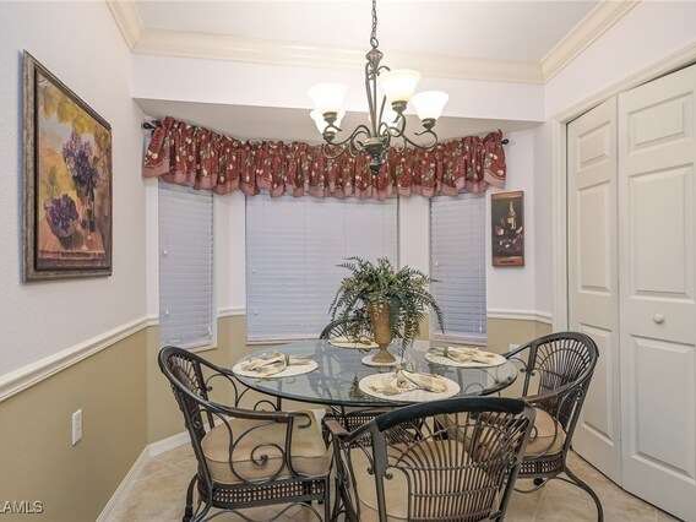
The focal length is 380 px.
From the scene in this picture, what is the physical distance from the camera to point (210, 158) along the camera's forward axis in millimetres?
2829

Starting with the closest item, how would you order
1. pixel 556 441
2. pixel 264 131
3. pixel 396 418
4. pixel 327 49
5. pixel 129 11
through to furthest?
pixel 396 418 → pixel 556 441 → pixel 129 11 → pixel 327 49 → pixel 264 131

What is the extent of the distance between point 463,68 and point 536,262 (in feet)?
5.03

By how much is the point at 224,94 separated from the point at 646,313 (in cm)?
277

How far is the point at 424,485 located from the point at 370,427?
30 cm

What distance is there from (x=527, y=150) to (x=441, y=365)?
199cm

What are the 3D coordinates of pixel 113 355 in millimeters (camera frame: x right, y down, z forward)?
(-1228, 497, 1991)

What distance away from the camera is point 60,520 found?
146 centimetres

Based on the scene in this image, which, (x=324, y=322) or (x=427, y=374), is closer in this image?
(x=427, y=374)

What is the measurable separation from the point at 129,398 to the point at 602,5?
11.5ft

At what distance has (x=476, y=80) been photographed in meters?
2.73

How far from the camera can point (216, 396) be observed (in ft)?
9.85

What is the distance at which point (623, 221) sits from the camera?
6.89 feet

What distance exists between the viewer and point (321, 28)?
228cm

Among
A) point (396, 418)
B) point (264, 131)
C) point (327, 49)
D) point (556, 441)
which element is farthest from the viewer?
point (264, 131)

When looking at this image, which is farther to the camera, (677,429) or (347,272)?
(347,272)

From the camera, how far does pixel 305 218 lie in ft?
11.0

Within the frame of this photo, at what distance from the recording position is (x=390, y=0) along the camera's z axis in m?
2.04

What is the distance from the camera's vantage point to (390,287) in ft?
5.95

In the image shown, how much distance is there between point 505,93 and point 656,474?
2.50 m

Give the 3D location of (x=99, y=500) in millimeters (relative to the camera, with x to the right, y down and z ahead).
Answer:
(-1182, 1141, 1813)

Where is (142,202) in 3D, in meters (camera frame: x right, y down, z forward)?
(-1.37, -0.39, 2.53)

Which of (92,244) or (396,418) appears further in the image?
(92,244)
